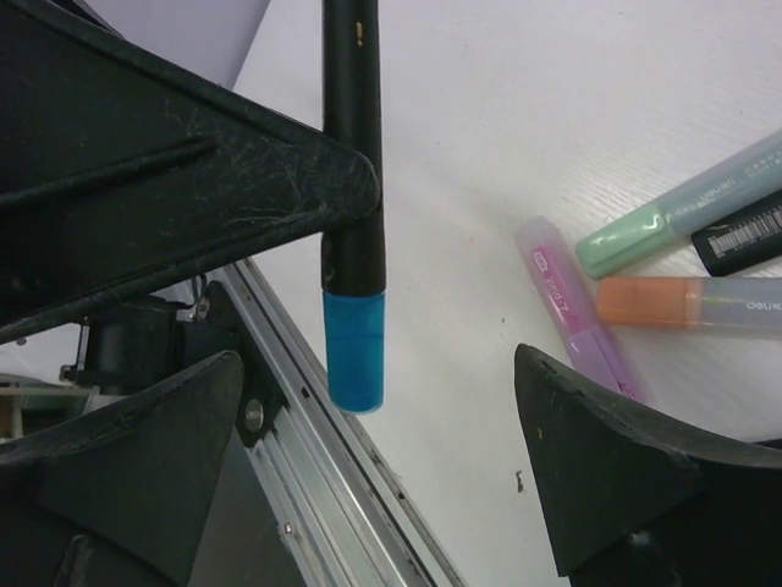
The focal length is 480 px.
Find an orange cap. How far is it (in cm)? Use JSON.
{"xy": [628, 300], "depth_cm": 22.8}
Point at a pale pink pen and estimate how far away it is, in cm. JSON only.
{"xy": [595, 357], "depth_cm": 23.6}
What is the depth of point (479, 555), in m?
0.28
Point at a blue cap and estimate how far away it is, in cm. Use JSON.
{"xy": [354, 318], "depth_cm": 11.8}
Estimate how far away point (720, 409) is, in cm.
20.9
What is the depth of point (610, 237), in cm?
23.9
